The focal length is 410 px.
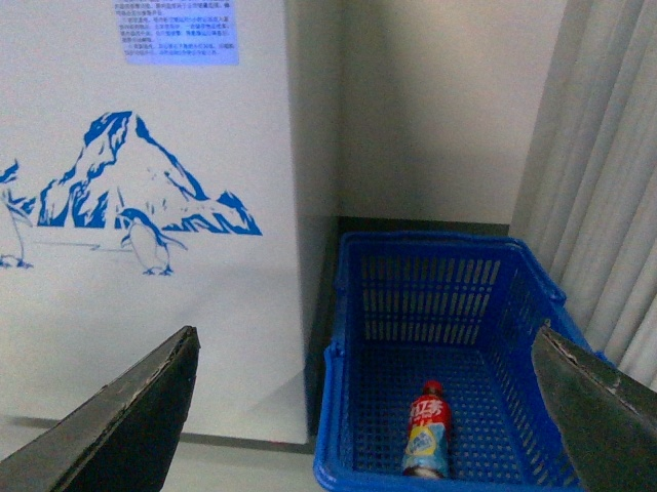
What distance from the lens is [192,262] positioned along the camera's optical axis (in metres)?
0.433

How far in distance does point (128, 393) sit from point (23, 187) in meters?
0.423

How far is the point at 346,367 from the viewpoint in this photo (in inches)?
22.53

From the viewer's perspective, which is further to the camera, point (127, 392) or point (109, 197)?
point (109, 197)

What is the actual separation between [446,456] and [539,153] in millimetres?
568

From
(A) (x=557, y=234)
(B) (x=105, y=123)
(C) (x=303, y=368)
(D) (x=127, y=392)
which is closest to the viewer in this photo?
(D) (x=127, y=392)

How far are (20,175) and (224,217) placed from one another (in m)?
0.198

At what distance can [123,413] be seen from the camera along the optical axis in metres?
0.071

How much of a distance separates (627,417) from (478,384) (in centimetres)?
75.6

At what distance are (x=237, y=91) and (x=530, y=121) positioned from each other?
62.8 cm

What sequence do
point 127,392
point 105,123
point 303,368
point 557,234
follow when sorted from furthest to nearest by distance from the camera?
point 557,234 > point 303,368 > point 105,123 > point 127,392

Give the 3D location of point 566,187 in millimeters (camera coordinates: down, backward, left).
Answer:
(-106, -673, -393)

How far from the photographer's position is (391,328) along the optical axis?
0.834 m

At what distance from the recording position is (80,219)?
411 mm

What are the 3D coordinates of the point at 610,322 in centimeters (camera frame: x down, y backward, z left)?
(10.0, -56.5, -39.3)

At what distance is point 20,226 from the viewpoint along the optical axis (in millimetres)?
418

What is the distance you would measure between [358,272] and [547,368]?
0.668 metres

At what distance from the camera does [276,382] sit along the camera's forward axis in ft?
1.747

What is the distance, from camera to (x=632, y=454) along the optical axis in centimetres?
7.2

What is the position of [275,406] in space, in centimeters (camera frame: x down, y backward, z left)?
(21.5, -56.2, 7.3)

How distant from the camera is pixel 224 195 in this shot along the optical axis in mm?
390

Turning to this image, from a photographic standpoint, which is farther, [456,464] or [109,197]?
[456,464]
